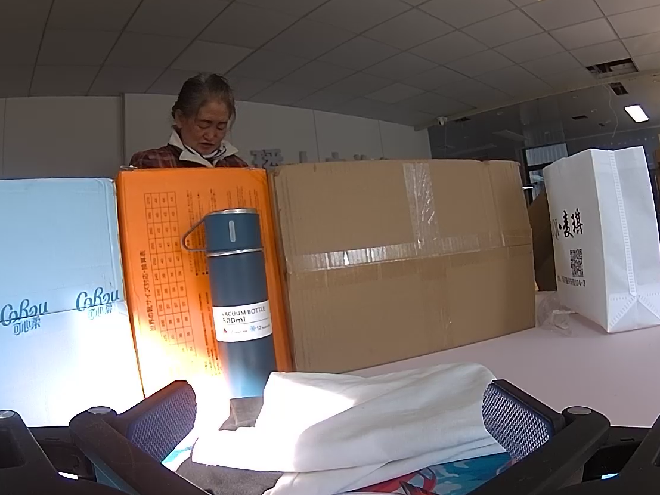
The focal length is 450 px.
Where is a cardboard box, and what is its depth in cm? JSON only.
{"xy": [405, 262], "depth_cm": 59.0}
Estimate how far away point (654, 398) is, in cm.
30.8
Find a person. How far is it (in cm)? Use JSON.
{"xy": [202, 126], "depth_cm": 120.1}
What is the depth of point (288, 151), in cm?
462.5
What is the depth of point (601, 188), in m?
0.525
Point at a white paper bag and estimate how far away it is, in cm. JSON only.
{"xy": [609, 237], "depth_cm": 52.4}
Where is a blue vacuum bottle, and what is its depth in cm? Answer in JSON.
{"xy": [240, 297], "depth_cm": 46.4}
